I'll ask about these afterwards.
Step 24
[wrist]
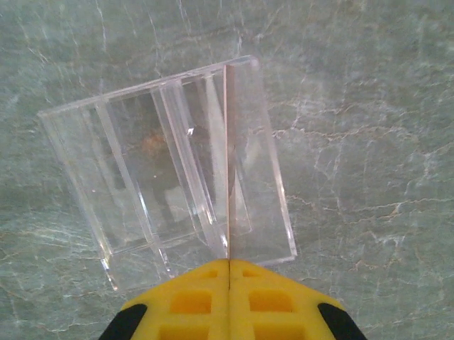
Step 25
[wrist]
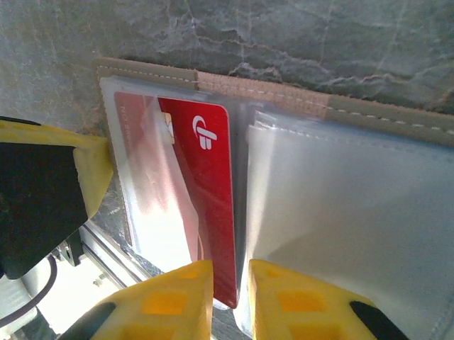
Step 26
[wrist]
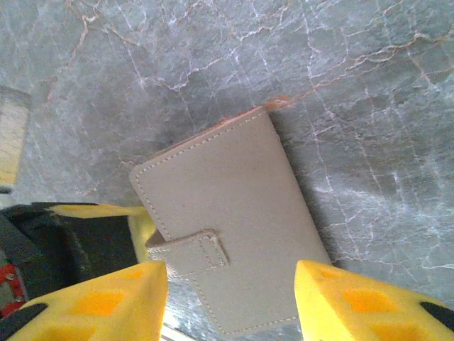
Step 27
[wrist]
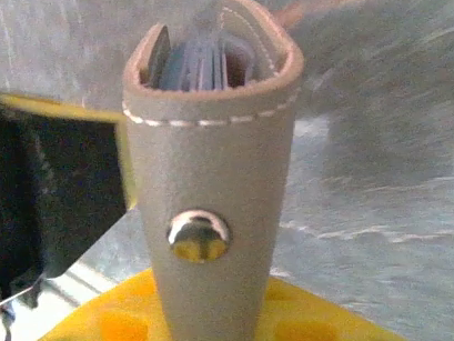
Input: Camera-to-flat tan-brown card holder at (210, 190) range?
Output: about 0.049 m
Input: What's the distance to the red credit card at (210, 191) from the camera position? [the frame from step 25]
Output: about 0.101 m
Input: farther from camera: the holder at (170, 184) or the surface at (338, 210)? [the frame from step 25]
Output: the holder at (170, 184)
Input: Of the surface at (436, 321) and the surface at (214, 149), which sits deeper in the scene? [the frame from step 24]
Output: the surface at (436, 321)
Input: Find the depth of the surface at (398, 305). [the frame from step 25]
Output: about 0.077 m
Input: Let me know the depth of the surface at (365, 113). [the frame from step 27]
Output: about 0.146 m
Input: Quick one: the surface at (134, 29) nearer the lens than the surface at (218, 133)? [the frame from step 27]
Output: no
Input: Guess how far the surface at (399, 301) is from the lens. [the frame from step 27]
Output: about 0.168 m
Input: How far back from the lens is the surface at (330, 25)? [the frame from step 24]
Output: about 0.175 m
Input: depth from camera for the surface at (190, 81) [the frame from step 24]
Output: about 0.173 m
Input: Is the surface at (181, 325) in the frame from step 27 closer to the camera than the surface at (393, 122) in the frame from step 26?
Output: yes
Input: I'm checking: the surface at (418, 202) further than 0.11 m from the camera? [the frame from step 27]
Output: yes
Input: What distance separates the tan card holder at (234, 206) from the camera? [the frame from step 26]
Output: about 0.131 m
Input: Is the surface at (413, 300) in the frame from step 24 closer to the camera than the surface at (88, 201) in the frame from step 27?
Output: no
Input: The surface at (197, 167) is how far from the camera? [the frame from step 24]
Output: about 0.189 m
